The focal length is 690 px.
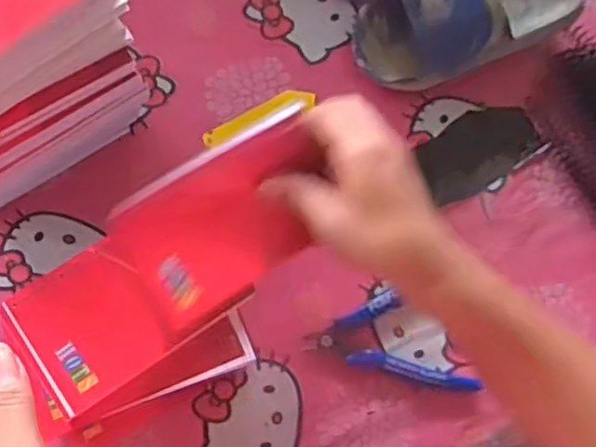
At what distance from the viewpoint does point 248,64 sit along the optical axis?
538mm

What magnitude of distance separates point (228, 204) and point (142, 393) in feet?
0.409

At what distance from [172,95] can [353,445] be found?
288 mm

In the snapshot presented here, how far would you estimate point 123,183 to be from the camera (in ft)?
1.643

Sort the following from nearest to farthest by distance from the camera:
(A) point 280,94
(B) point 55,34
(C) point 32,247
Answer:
(B) point 55,34, (C) point 32,247, (A) point 280,94

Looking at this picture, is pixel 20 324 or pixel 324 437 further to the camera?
pixel 324 437

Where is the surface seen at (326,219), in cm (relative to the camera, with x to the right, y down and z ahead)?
(1.4, -0.2, 39.2)

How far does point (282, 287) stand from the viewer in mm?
487

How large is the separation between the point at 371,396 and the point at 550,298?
0.153 meters

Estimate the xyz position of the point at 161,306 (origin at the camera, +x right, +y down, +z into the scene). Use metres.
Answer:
(-0.082, 0.050, 0.402)

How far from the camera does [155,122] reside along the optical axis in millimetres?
516

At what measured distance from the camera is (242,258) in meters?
0.417

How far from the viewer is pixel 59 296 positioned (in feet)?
1.289

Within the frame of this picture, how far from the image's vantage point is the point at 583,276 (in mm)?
540

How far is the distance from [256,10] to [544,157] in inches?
9.81

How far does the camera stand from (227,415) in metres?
0.466

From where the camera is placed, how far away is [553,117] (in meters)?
0.570

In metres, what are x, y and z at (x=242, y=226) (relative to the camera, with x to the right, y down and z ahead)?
(-0.035, 0.002, 0.415)

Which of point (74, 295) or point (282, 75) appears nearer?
point (74, 295)

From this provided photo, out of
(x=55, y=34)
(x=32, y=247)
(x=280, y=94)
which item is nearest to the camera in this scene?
(x=55, y=34)

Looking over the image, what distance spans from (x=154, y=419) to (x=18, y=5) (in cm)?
27.4

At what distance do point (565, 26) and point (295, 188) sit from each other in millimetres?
301

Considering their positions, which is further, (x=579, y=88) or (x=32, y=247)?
(x=579, y=88)
